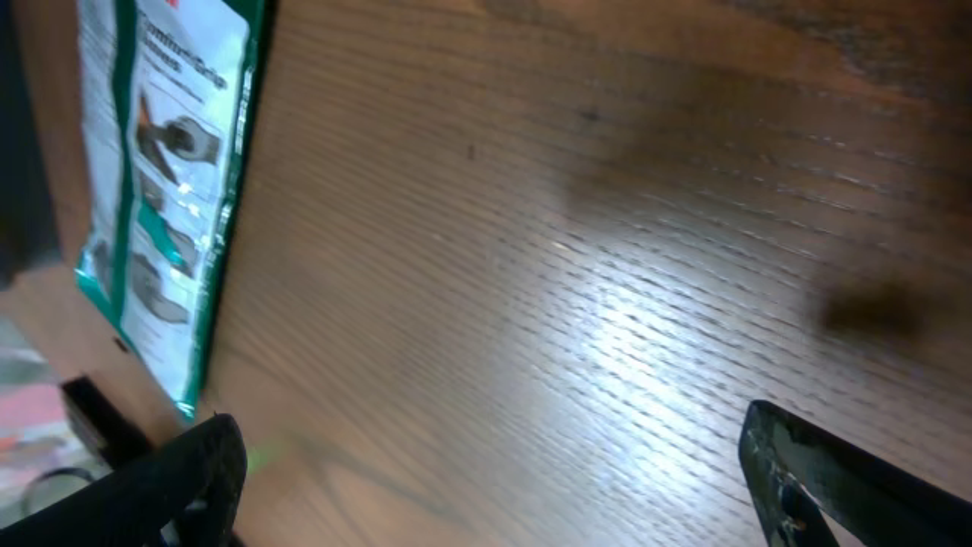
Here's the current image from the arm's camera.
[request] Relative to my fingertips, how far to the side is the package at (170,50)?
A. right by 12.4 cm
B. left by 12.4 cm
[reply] B
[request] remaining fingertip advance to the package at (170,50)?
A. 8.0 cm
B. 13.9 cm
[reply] B
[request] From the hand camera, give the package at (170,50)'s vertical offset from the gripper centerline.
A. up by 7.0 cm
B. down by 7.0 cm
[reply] A
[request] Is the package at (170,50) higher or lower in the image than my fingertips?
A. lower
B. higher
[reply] B
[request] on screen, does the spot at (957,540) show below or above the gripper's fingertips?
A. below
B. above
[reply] A
